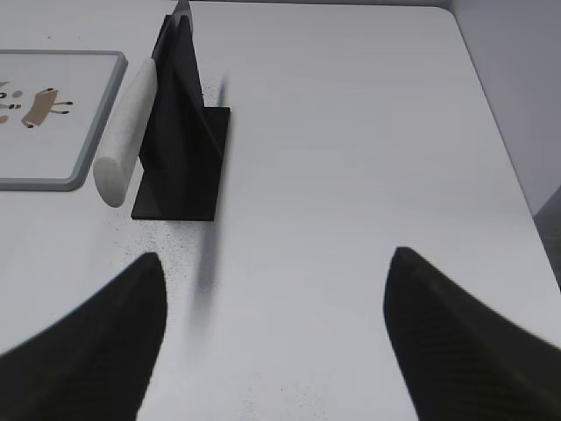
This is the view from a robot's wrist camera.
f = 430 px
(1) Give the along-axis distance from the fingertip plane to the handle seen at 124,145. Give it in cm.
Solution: 16 centimeters
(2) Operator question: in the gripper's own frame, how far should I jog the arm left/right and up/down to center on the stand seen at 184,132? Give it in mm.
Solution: 83 millimeters left; 43 millimeters down
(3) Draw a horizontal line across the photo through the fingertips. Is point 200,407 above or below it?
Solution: below
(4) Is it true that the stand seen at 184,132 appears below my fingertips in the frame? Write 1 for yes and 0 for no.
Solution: 0
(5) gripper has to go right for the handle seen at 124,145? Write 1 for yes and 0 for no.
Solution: 0
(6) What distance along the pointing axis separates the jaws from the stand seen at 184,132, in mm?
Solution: 298 millimeters
